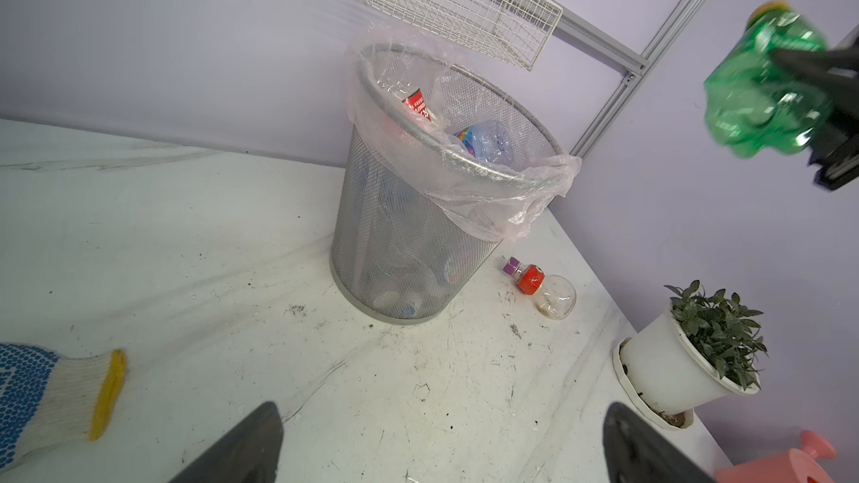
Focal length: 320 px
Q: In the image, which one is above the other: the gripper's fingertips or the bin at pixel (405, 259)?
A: the bin at pixel (405, 259)
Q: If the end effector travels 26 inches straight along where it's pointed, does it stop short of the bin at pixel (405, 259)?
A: no
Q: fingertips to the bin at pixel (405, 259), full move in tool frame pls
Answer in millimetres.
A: 45 left, 103 down and 270 forward
